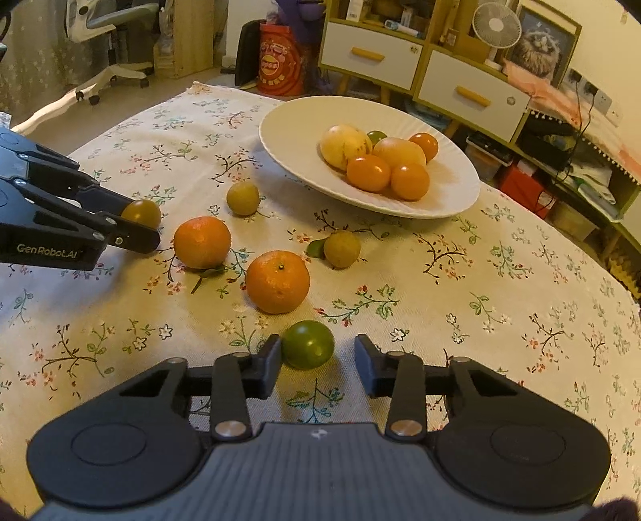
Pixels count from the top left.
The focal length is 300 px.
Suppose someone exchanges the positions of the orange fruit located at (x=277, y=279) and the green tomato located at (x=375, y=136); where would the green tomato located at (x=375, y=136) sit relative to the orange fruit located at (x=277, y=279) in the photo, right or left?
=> left
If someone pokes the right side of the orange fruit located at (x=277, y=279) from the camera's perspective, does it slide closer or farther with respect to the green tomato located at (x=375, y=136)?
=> farther
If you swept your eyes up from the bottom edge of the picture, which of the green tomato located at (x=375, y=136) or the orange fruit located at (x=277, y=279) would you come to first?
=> the orange fruit
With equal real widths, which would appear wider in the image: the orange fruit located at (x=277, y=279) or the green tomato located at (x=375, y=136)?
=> the orange fruit
